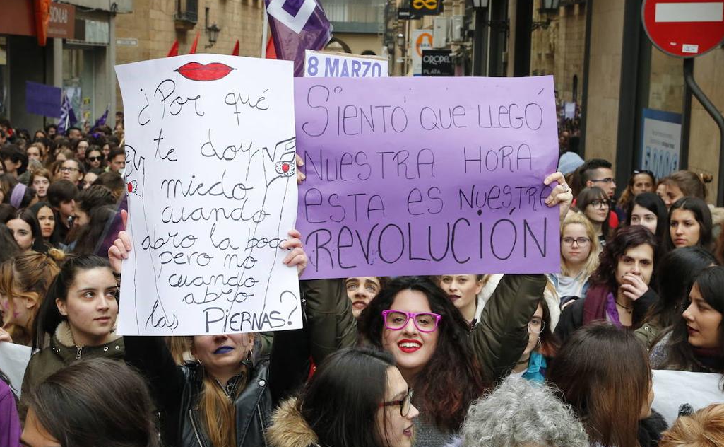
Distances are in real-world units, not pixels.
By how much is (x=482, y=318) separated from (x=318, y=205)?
772mm

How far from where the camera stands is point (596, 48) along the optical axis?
1437cm

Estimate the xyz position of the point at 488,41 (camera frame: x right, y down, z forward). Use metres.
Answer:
(3.36, -4.83, 27.59)

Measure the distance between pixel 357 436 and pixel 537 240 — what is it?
3.82 feet

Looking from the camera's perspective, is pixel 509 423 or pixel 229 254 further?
pixel 229 254

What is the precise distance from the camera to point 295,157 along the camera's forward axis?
141 inches

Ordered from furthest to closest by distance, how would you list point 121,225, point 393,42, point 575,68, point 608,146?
1. point 393,42
2. point 575,68
3. point 608,146
4. point 121,225

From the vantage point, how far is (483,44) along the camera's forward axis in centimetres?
2865

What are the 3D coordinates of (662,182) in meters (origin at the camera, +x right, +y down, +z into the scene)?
(2.27, -0.31, 7.90)

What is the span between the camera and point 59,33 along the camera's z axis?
24092 millimetres

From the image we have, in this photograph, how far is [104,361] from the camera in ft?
9.28

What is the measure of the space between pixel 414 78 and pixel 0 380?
185 cm

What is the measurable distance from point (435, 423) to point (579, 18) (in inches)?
527

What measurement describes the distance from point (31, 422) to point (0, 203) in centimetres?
591

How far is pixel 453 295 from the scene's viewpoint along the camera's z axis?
4.90m

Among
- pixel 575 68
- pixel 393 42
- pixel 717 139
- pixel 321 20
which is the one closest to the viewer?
pixel 321 20

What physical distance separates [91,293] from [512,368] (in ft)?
5.69

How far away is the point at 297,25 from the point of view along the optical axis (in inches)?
298

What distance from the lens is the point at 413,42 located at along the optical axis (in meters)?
25.6

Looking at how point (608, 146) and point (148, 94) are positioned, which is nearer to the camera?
point (148, 94)

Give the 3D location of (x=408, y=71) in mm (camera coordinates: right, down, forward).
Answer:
(2229, -7279, 49638)

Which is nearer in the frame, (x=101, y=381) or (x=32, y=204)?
(x=101, y=381)

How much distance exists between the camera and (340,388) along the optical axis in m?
3.02
